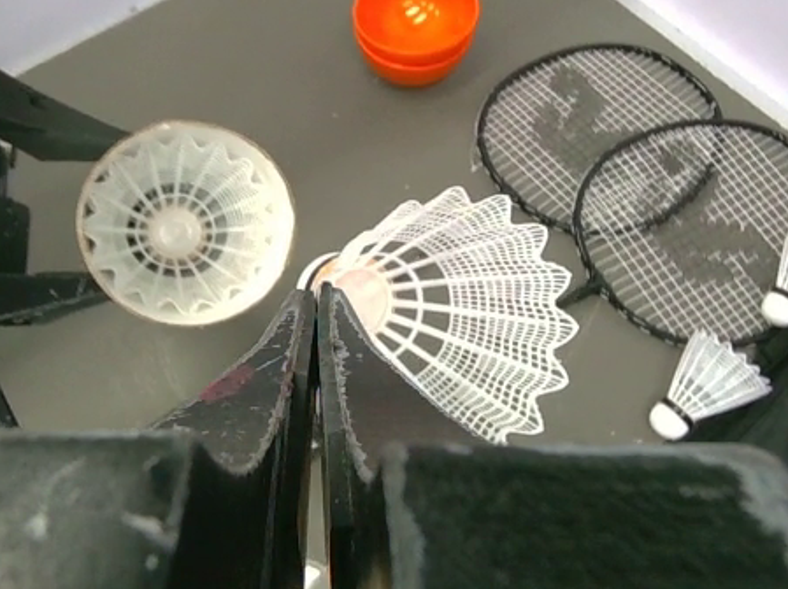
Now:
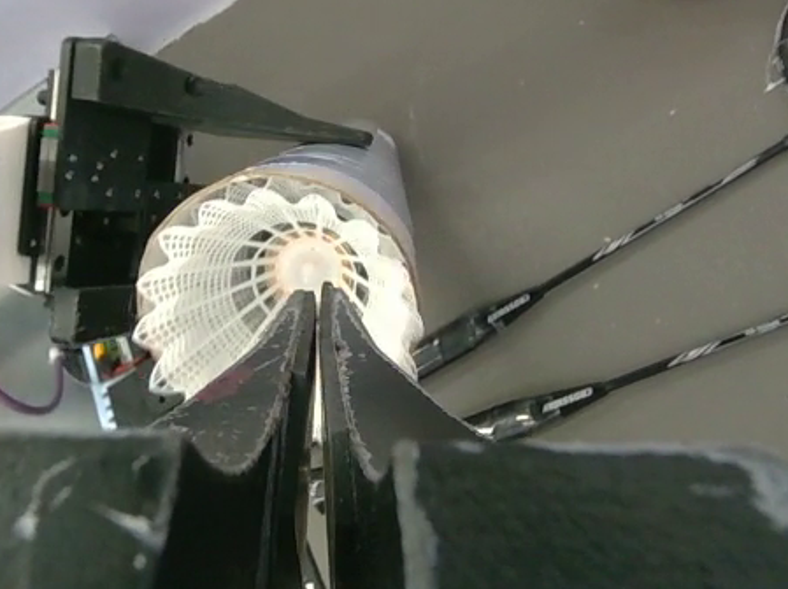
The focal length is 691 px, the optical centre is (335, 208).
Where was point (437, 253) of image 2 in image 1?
hidden
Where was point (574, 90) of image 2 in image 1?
[331, 168]
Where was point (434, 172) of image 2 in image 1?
hidden
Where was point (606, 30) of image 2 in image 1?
[353, 121]
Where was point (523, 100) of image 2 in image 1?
[290, 175]
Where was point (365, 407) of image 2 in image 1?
on the gripper
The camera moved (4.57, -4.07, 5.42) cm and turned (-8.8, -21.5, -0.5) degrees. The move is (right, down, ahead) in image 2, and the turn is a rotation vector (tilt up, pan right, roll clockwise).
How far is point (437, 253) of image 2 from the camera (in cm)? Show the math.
In image 1: hidden, so can't triangulate
Depth by eye: about 51.9 cm
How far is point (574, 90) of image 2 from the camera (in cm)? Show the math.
In image 1: (331, 168)
Lens distortion: small
Without the rotation = (331, 168) rotated by (8.8, 21.5, 0.5) degrees = (607, 53)
Disparity in y = 53 - 90 = -37 px
Pixels from centre = 53 - 208 = -155 px
Depth = (focal length * move down - pixels from centre * move ahead) / disparity = (691 * (-4.07) - (-155) * 5.42) / (-37) = (-2812.37 - (-840.1)) / (-37) = -1972.27 / (-37) = 53.3 cm
